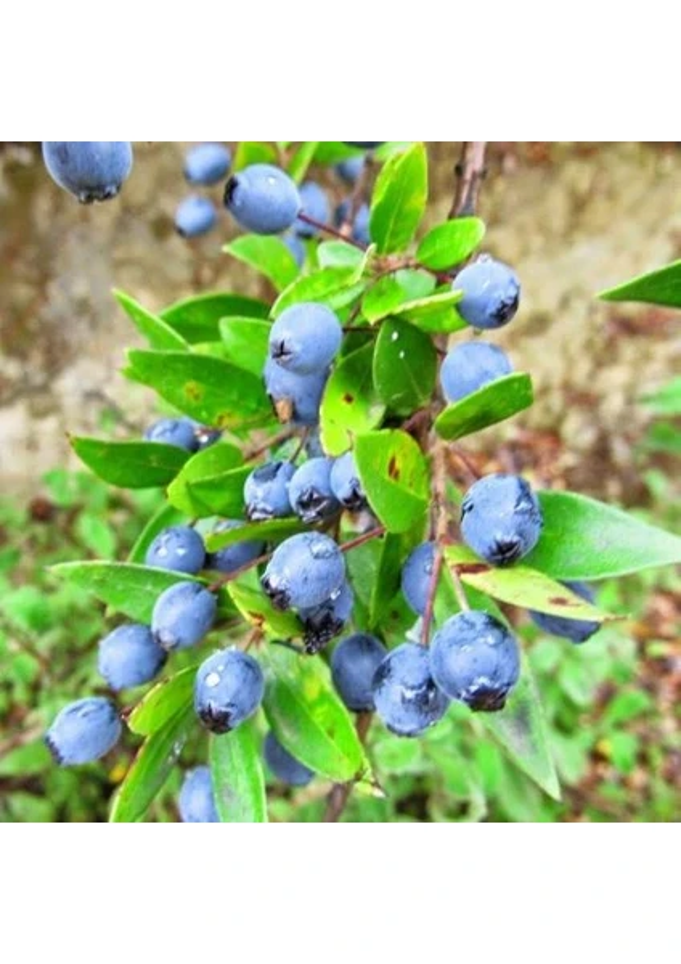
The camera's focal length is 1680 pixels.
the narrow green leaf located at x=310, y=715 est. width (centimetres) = 0.8
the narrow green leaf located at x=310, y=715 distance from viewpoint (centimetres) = 19.7
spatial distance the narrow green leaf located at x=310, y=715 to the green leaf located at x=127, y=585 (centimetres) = 2.7
